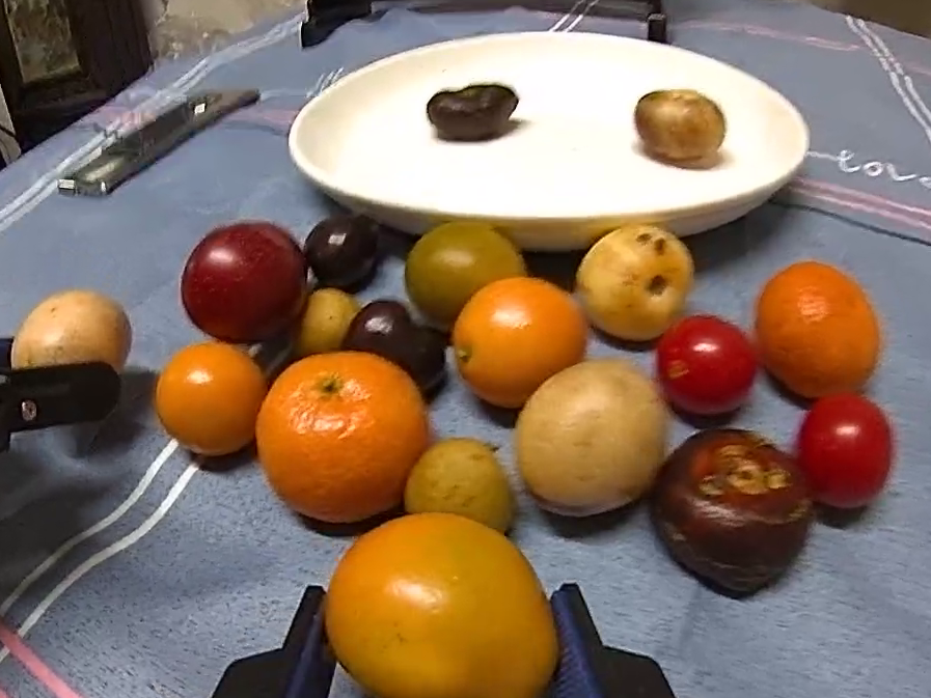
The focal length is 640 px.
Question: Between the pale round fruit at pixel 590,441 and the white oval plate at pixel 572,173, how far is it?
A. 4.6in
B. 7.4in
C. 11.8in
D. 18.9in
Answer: B

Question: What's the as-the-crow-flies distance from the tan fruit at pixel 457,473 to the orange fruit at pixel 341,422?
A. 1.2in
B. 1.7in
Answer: A

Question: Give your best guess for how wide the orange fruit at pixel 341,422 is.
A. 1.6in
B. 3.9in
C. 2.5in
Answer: A

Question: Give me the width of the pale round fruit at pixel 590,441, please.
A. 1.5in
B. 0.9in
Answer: A

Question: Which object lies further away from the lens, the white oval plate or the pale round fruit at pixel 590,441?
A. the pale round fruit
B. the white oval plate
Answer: B

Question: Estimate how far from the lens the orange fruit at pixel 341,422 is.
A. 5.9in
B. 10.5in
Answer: A

